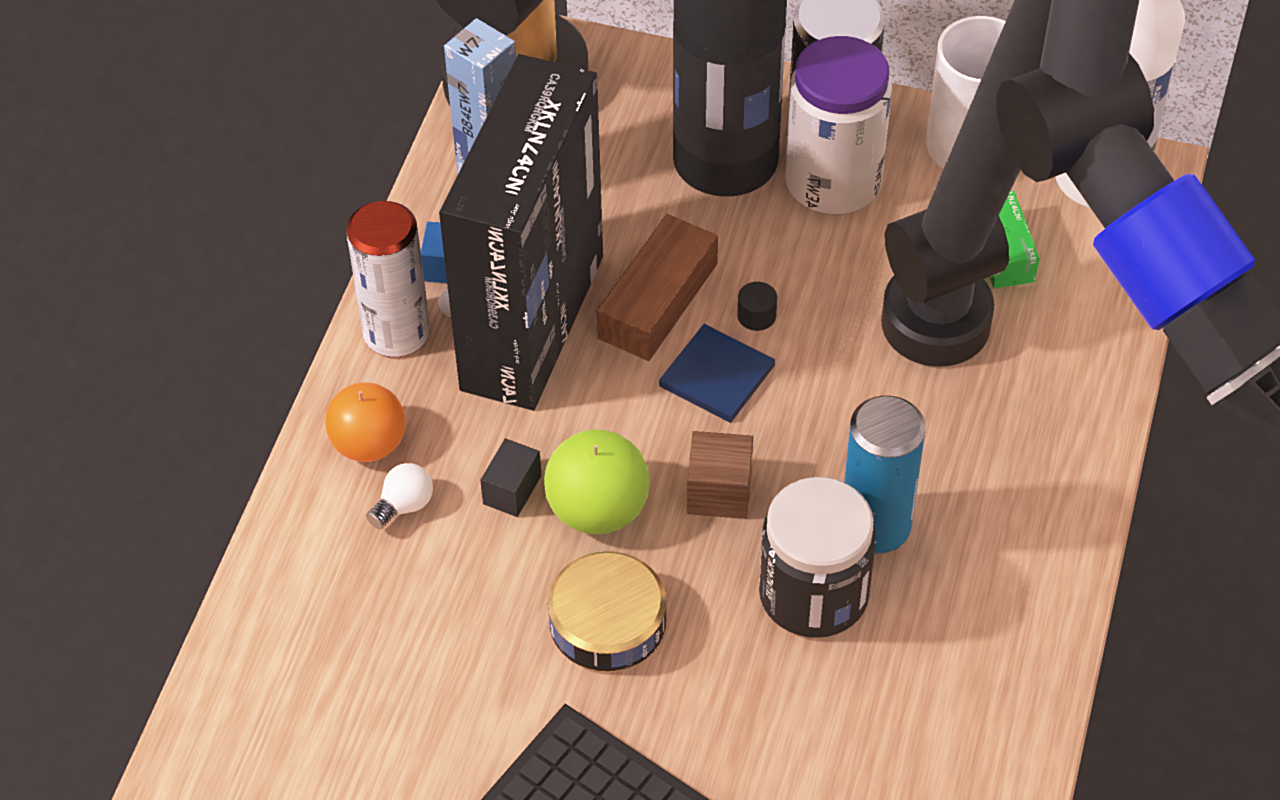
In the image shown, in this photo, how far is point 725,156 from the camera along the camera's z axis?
2.014 meters

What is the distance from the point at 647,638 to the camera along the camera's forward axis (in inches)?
69.79

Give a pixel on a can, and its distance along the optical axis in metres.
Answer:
(607,611), 1.781 metres

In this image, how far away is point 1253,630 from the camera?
2.827 meters

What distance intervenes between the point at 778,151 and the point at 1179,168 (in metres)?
0.333

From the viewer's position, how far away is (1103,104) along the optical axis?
148.6cm

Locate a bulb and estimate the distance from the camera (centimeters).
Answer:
(401, 494), 184.8 centimeters

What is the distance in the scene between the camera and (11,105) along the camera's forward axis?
130.64 inches

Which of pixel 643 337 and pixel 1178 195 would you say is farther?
pixel 643 337

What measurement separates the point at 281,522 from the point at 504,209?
0.303m

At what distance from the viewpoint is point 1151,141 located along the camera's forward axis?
6.539ft

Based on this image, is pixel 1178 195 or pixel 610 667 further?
pixel 610 667

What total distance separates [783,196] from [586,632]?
1.520 ft

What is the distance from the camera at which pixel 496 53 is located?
190.8 cm

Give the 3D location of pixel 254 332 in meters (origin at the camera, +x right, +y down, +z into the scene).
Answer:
(-0.477, -0.083, 3.091)

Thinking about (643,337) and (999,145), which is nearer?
(999,145)

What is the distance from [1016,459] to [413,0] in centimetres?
174.4

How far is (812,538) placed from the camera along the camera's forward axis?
1.739 m

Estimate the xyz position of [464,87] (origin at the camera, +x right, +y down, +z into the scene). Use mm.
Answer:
(-136, -242, 1935)
